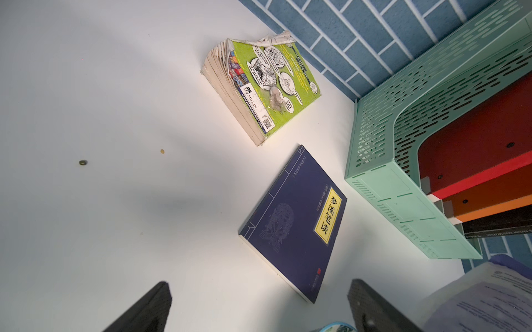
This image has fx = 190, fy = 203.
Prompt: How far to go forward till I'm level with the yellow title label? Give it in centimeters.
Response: Approx. 19.9 cm.

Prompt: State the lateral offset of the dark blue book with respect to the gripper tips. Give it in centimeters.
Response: Estimate: 4.0 cm to the right.

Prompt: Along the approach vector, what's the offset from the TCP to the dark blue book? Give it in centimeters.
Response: The dark blue book: 13.5 cm.

